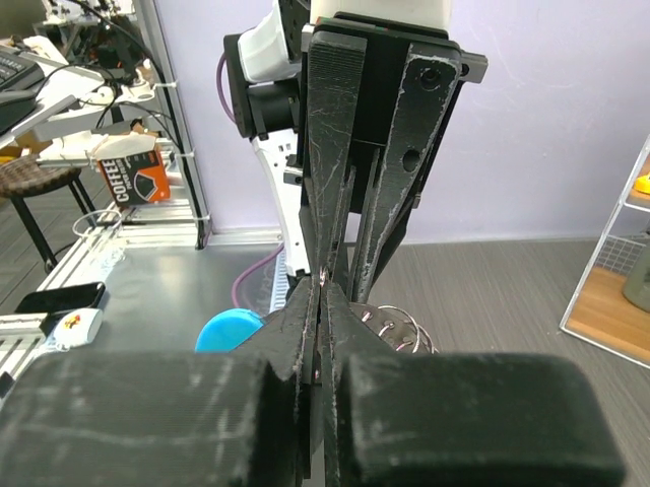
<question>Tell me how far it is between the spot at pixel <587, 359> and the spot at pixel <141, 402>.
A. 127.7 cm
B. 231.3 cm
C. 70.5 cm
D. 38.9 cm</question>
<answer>C</answer>
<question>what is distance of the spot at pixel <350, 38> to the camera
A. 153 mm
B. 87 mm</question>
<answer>A</answer>
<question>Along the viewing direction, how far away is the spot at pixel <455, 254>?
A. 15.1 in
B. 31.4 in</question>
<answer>B</answer>
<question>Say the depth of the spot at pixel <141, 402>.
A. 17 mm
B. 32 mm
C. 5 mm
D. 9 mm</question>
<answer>B</answer>
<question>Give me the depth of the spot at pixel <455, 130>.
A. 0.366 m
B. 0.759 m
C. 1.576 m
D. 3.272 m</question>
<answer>B</answer>
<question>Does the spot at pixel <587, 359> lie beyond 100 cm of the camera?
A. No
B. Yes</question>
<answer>A</answer>
